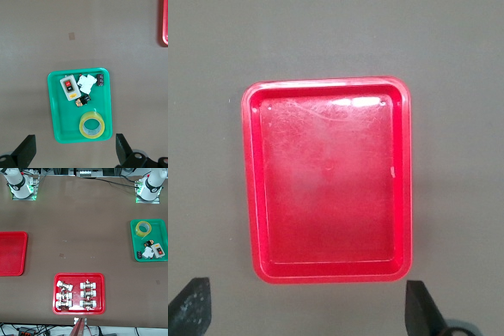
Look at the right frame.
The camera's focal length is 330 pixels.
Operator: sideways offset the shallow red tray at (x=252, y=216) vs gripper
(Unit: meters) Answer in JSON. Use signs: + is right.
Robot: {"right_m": -0.120}
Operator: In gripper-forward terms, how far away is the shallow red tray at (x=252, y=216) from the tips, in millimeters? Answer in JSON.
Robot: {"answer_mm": 384}
